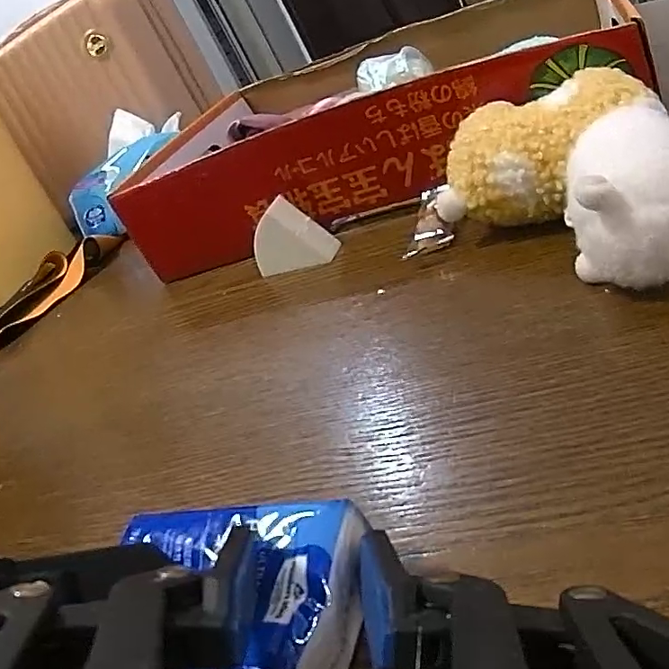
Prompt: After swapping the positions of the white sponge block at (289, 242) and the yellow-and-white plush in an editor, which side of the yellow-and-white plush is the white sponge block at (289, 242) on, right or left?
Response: Right

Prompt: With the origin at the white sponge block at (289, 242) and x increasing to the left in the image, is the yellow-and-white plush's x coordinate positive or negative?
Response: Negative

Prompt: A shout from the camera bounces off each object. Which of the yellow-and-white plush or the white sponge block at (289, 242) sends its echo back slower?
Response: The white sponge block

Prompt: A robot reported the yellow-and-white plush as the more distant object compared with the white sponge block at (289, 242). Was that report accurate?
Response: No

